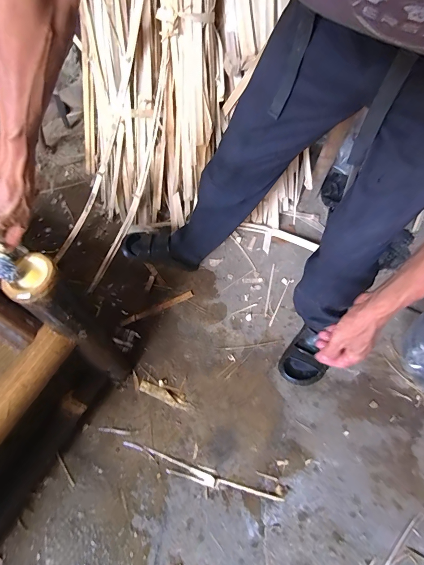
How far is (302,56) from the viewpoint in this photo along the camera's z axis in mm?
477

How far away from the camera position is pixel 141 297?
1011 millimetres

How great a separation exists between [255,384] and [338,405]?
0.677ft

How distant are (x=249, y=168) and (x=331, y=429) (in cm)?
64.3

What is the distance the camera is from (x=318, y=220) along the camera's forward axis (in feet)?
3.763

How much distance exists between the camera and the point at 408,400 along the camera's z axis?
860 millimetres

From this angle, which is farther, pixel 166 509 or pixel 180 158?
pixel 180 158

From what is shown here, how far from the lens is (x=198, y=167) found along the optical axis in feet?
3.260

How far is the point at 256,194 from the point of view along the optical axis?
75.8cm

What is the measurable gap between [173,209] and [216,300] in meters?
0.353

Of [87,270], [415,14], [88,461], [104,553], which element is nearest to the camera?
[415,14]

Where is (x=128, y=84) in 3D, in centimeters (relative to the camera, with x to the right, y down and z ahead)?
(-23.4, -55.3, 89.3)

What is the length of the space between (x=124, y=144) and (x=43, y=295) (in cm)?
67.3

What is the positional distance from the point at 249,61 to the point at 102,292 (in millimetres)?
776

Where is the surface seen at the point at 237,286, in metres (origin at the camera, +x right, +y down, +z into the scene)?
(0.080, 0.012, 1.033)

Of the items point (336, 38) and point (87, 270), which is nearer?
point (336, 38)

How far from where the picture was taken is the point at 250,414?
84.8cm

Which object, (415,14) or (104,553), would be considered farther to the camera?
(104,553)

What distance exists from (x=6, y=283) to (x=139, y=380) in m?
0.506

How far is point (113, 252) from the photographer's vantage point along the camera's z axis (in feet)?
3.398

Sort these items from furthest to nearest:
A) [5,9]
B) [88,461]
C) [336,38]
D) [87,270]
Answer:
[87,270] → [88,461] → [336,38] → [5,9]

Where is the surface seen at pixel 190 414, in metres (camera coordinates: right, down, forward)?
(-0.053, 0.330, 0.852)

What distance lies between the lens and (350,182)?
106.9 centimetres
